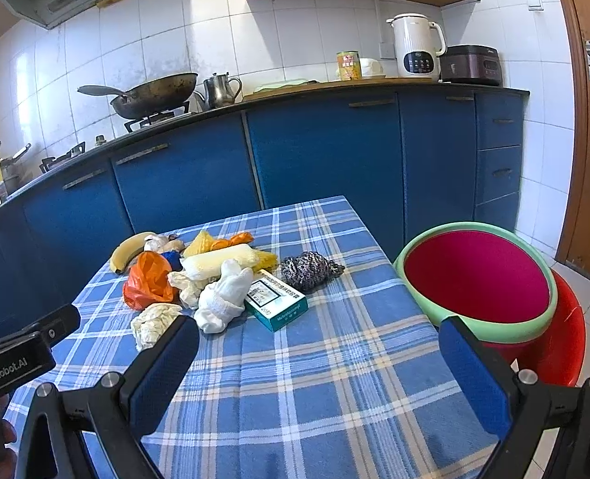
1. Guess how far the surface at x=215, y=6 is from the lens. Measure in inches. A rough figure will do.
35
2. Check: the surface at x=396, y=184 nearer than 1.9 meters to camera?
yes
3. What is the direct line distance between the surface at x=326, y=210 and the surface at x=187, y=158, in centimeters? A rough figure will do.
40
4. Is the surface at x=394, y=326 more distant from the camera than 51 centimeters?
no
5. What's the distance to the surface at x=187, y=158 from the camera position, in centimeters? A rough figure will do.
68
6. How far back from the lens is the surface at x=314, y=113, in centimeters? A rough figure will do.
71
